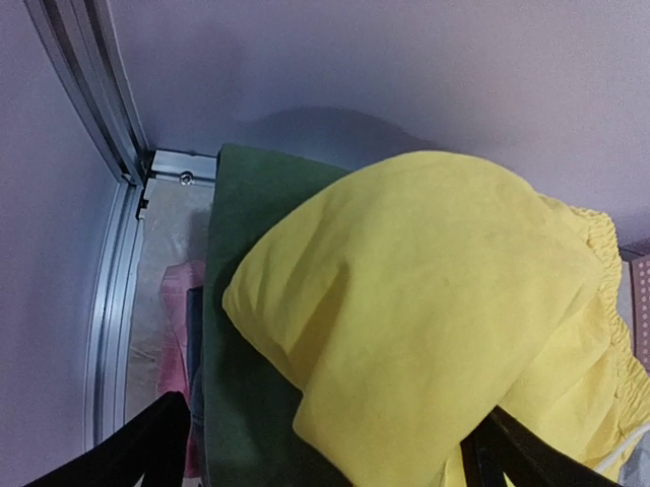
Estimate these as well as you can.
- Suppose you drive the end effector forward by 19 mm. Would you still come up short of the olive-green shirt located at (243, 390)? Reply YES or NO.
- YES
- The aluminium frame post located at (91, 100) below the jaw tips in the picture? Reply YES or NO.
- NO.
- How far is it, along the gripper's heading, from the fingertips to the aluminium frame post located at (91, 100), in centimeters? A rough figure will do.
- 14 cm in the pointing direction.
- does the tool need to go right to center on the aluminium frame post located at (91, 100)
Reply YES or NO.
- NO
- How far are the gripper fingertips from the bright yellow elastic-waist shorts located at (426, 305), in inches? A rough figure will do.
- 2 in, roughly.
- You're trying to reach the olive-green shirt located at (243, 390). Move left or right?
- It's left for the olive-green shirt located at (243, 390).
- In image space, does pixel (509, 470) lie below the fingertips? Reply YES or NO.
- YES.
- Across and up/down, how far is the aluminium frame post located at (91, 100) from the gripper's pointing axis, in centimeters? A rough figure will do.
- The gripper should go 15 cm left and 9 cm up.
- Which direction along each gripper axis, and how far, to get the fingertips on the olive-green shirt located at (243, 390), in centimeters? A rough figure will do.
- In the end effector's own frame, reaching the olive-green shirt located at (243, 390) takes a move of 4 cm left, 4 cm down and 4 cm forward.
